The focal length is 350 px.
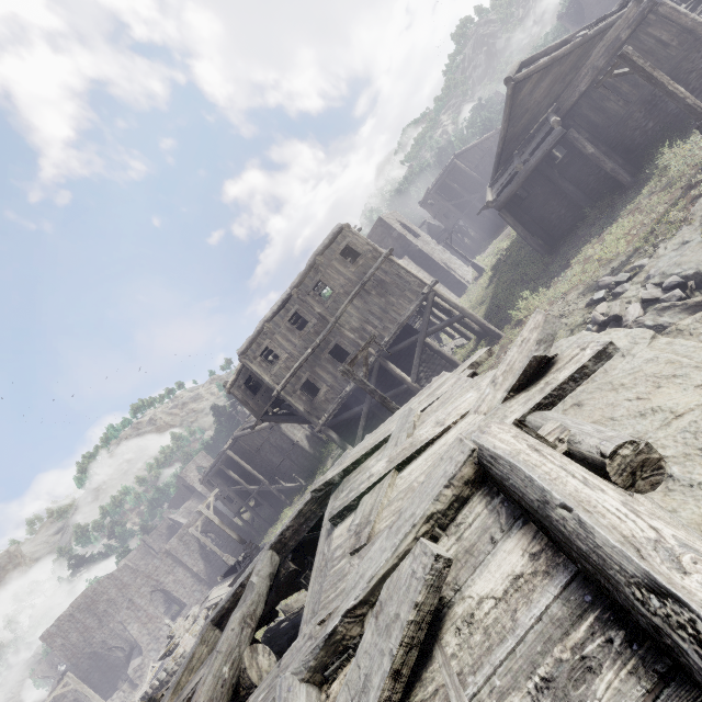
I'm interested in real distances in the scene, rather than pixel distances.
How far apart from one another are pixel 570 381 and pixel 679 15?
858 inches

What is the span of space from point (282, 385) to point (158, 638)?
119 ft

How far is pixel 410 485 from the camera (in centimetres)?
349

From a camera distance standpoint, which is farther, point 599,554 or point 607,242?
point 607,242

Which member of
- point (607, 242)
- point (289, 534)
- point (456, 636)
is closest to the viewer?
point (456, 636)

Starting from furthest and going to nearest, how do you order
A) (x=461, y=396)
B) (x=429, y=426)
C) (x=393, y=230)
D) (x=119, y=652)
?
(x=119, y=652)
(x=393, y=230)
(x=461, y=396)
(x=429, y=426)

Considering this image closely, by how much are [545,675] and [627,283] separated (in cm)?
1332

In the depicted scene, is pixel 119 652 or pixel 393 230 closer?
pixel 393 230

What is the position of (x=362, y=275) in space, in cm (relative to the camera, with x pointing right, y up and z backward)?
(60, 395, -1844)

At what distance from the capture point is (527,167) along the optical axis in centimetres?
1819

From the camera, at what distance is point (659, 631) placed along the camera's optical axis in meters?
1.16

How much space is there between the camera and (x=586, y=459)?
218 centimetres

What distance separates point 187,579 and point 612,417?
152ft

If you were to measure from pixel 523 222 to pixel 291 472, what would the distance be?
32420 mm

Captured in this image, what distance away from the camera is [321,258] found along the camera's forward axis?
726 inches

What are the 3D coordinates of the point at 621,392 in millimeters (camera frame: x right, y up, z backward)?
(5822, -886, -7559)

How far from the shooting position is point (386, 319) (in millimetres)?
18266

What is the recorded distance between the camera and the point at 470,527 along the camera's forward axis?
2223 mm

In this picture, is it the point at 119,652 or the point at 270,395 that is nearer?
the point at 270,395

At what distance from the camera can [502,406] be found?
3416 mm

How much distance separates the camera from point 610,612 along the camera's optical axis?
1380 mm

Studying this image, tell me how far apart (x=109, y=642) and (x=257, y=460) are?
119ft

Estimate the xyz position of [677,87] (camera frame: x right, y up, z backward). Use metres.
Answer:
(10.95, 8.85, -11.77)
